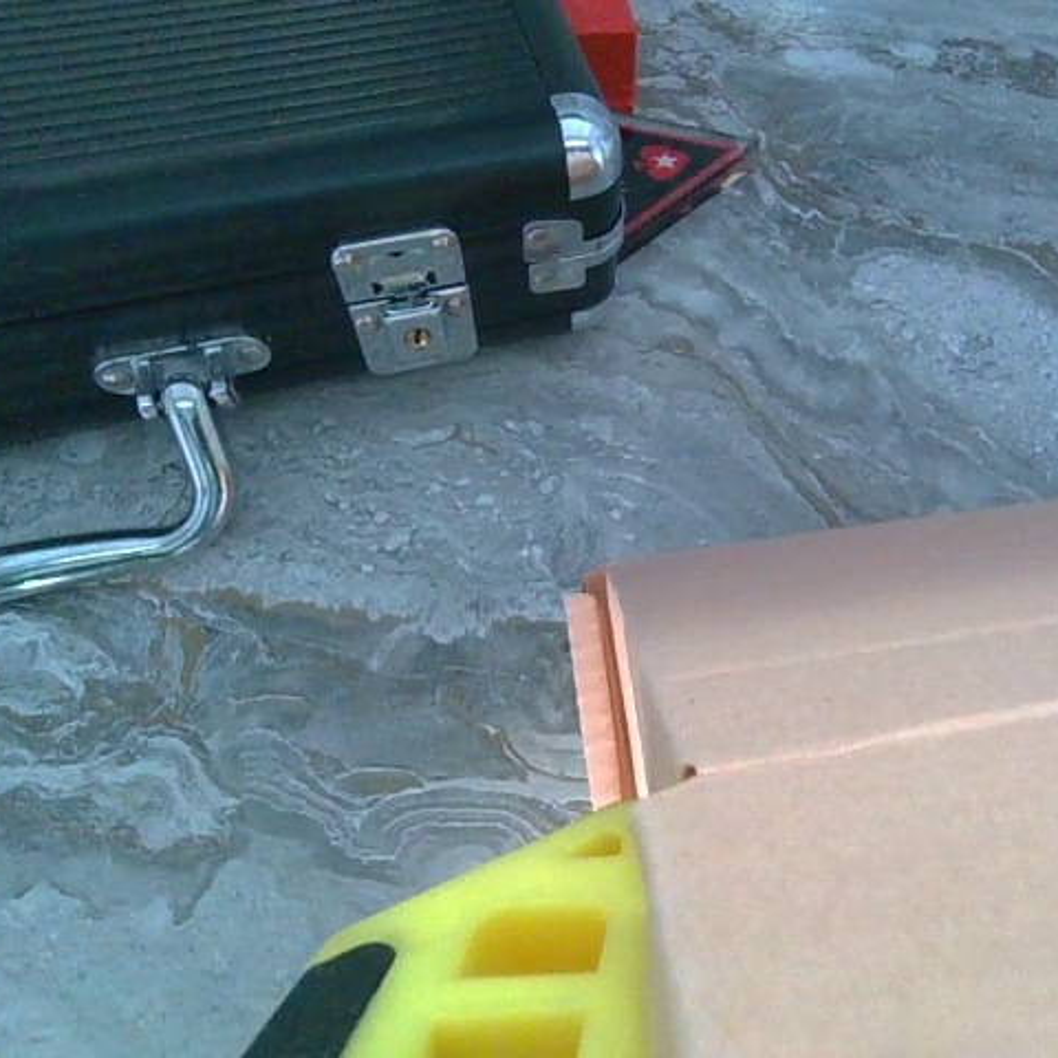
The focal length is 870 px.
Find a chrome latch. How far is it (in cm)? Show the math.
Pixel: (404, 285)
Endpoints: (351, 312), (467, 288)
Size in the image = √((467 − 351)² + (312 − 288)²) = 118 px
Actual size ≈ 2.6 cm
Depth = focal length × actual size / size in the image = 870 × 2.6 / 118 = 19.2 cm
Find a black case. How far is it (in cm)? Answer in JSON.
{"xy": [276, 177], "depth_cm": 16.9}
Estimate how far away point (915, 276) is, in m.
0.253
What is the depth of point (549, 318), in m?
0.217
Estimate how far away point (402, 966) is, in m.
0.060
